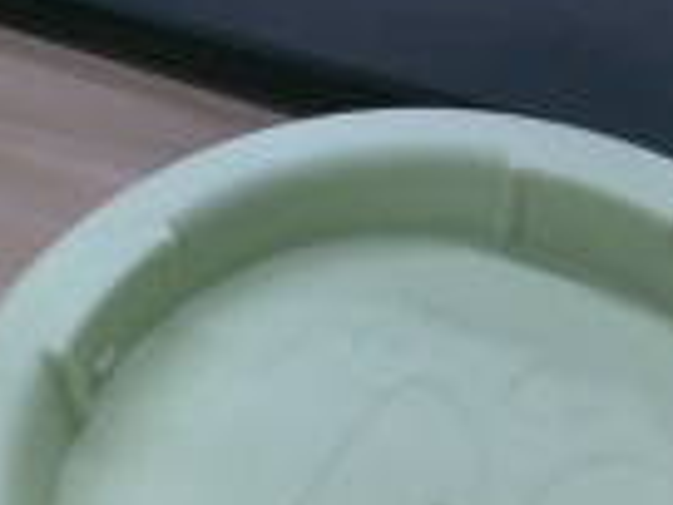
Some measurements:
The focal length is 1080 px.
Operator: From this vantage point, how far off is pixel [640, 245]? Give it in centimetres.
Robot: ~9.8 cm.
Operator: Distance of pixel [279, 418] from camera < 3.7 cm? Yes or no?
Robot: No.
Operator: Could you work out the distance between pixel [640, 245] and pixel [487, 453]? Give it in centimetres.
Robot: ~2.4 cm.
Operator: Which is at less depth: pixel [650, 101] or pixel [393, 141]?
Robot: Pixel [393, 141].
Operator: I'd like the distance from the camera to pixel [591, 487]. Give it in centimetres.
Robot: ~8.8 cm.
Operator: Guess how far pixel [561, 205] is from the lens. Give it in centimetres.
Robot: ~10.0 cm.
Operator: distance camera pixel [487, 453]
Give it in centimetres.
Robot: ~9.0 cm.
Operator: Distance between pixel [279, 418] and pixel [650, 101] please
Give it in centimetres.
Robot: ~13.0 cm.
